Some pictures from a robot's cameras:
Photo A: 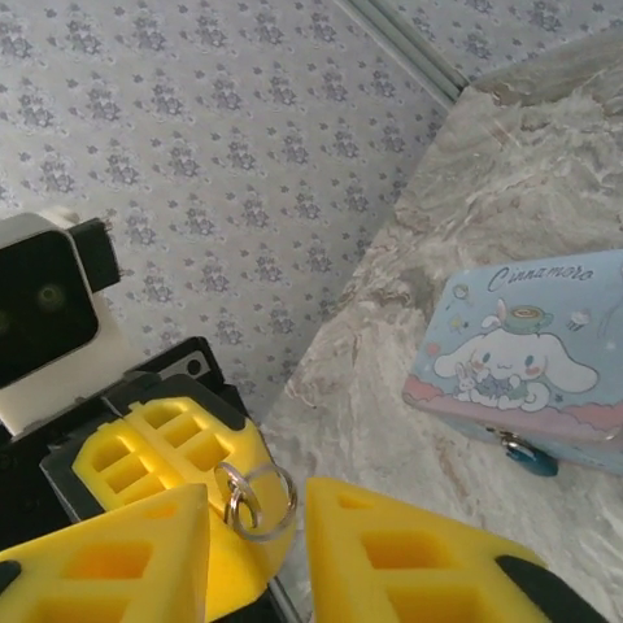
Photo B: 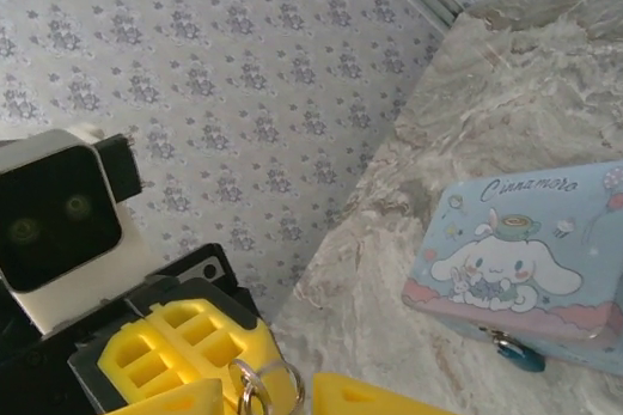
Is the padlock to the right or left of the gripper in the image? right
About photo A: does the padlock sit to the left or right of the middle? right
